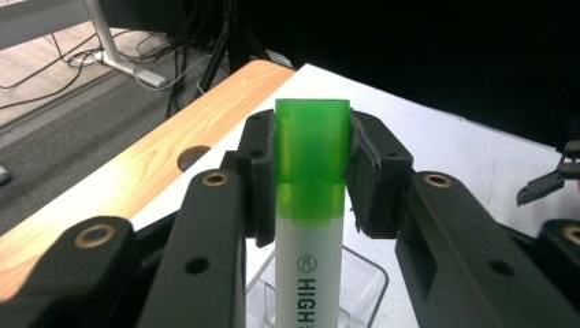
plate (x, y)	Not in frame
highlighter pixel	<312, 205>
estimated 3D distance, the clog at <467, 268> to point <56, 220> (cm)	Not in the image
